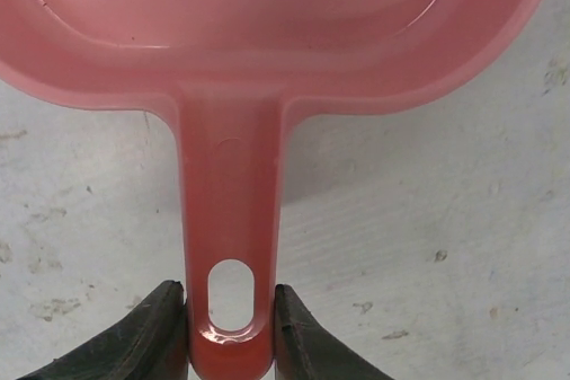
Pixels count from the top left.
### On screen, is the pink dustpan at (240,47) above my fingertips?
yes

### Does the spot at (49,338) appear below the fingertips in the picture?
yes

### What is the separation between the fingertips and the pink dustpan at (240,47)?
approx 70 millimeters

